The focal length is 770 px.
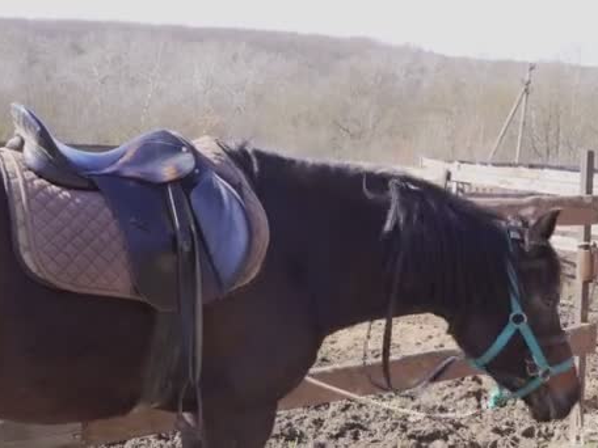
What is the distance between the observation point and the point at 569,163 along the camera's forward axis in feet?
103

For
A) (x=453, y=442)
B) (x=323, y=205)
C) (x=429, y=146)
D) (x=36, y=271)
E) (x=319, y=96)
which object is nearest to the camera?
(x=36, y=271)

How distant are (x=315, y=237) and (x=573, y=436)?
3.13 meters

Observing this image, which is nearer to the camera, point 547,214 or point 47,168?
point 47,168

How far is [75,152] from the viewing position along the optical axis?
2.55 metres

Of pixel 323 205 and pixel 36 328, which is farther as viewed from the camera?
pixel 323 205

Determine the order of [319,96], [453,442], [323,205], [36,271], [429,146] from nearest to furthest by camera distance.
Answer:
[36,271] → [323,205] → [453,442] → [429,146] → [319,96]

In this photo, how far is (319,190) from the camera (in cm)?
283

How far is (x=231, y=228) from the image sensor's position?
97.8 inches

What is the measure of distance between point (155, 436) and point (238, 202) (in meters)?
2.49

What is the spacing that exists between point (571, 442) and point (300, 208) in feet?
10.5

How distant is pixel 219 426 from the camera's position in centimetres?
255

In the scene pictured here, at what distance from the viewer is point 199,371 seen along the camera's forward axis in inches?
97.0

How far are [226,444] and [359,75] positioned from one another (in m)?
48.5

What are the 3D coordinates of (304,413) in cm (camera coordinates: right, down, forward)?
(4, 125, 506)

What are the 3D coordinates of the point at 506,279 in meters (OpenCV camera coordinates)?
(0.79, 0.21, 2.91)

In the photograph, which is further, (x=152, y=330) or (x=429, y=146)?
(x=429, y=146)

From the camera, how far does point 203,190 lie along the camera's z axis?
2500 millimetres

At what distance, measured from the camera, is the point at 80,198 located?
7.74ft

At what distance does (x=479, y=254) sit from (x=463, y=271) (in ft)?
0.29

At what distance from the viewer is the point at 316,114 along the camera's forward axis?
38.6 metres

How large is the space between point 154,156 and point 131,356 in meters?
0.66

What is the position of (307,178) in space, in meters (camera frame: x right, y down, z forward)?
(0.03, -0.17, 2.83)
